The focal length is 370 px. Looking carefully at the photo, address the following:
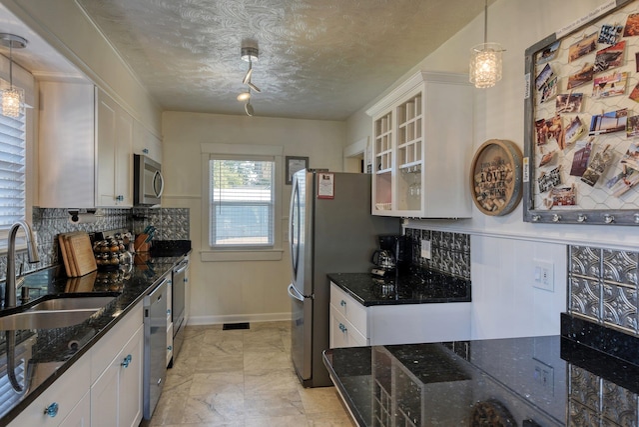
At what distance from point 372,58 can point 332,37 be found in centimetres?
46

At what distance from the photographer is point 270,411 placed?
8.34 ft

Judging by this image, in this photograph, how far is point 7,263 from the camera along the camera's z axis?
1.65 meters

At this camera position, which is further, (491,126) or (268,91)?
(268,91)

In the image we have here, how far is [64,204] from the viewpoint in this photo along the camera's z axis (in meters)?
2.15

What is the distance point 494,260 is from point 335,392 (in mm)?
1593

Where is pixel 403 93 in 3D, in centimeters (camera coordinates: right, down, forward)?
(53, -76, 235)

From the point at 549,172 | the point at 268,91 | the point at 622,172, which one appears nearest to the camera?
the point at 622,172

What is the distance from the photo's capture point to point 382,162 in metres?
2.82

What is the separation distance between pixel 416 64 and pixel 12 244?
275cm

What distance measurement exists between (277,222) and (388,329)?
106 inches

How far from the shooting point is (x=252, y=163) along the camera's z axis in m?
4.56

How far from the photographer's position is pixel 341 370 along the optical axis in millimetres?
1143

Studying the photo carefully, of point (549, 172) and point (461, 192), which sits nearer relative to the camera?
point (549, 172)

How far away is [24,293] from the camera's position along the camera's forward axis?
1.86 meters

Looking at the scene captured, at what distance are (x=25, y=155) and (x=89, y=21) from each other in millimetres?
875

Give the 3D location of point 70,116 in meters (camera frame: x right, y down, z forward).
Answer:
(-1.45, -0.56, 2.16)

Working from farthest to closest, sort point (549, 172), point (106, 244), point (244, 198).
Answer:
point (244, 198) → point (106, 244) → point (549, 172)

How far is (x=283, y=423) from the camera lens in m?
2.40

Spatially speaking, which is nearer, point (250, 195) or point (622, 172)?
point (622, 172)

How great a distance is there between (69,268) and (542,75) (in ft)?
9.39

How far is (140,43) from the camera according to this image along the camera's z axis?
2533 millimetres

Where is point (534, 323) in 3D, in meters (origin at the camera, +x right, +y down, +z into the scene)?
(0.97, 0.50, 1.68)
